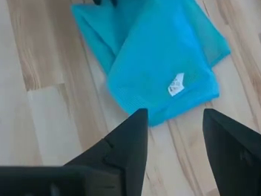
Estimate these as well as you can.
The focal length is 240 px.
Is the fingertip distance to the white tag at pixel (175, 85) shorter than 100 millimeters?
Nope.
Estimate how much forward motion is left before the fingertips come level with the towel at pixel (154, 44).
Something like 8.6 inches.
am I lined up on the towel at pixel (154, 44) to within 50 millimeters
Yep.
